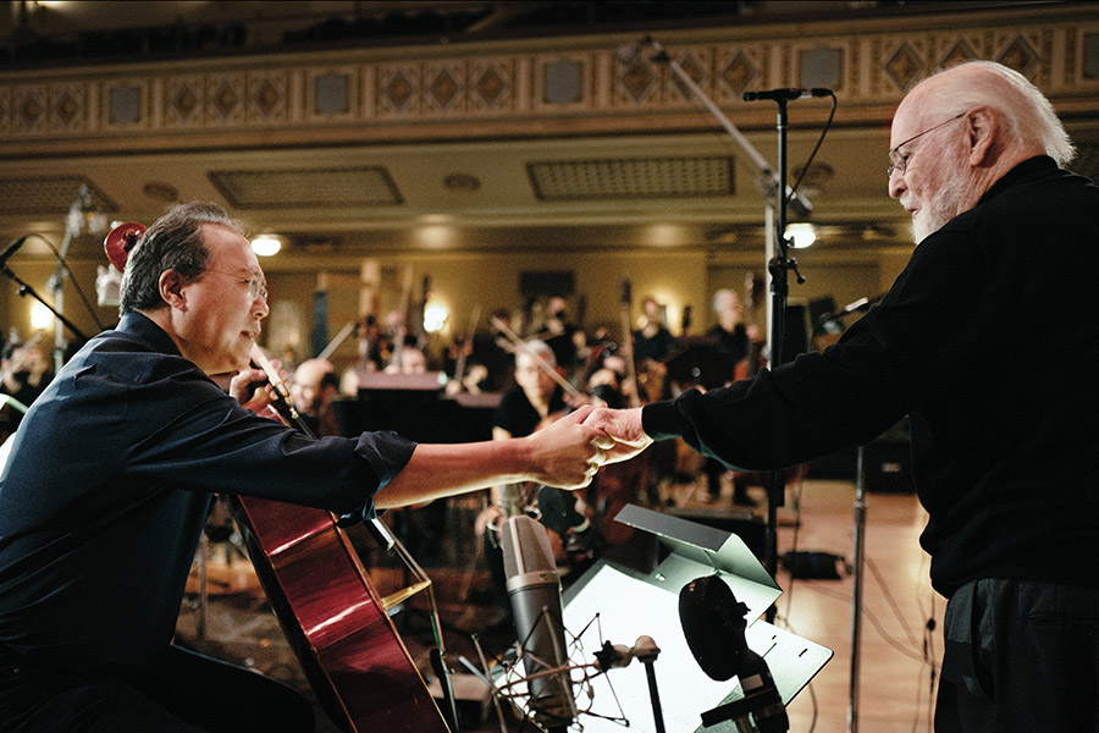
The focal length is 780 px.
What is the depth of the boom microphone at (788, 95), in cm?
265.2
